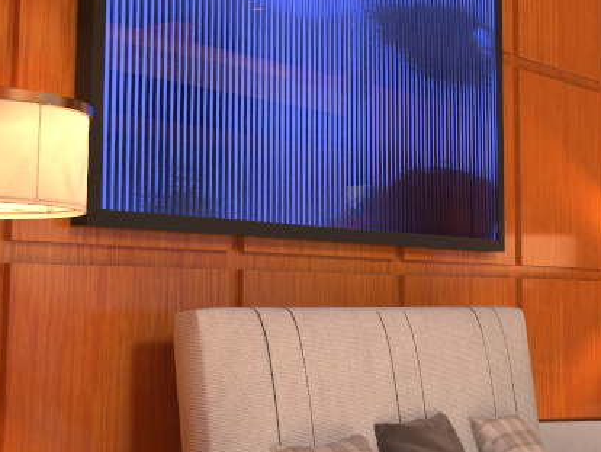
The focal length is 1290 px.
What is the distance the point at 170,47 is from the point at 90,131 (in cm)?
37

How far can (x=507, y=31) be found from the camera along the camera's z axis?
4803 millimetres

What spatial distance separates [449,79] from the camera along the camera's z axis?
172 inches

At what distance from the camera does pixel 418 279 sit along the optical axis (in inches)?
168

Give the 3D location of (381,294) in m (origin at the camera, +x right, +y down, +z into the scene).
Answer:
(0.26, 0.21, 4.08)

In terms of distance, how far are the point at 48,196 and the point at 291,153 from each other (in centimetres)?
173

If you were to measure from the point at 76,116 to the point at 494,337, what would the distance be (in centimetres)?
231

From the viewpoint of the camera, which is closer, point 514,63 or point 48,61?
point 48,61

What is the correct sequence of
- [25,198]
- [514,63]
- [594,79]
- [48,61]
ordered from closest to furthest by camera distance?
[25,198]
[48,61]
[514,63]
[594,79]

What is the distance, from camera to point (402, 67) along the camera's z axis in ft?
13.6

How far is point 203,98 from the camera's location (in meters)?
3.38

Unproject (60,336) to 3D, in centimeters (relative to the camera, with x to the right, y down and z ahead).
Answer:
(-56, 25, 305)

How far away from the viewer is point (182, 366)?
309 cm

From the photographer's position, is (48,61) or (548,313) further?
(548,313)

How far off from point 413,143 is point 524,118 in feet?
2.91

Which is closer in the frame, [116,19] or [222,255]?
[116,19]

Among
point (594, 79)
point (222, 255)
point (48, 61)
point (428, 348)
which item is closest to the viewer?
point (48, 61)

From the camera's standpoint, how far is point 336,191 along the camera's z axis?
151 inches

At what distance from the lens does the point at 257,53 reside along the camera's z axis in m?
3.56

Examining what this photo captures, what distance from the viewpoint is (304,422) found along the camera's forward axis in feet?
10.7

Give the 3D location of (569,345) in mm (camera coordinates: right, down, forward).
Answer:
(1071, 472, 5114)

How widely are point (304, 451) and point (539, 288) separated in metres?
2.02

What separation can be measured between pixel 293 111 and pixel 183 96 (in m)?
0.46
